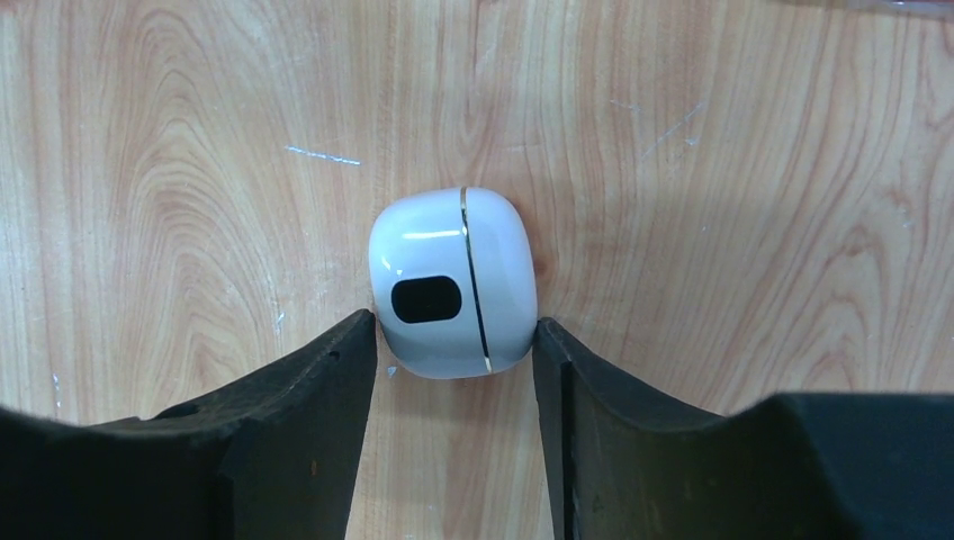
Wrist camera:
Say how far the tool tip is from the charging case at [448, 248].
about 32mm
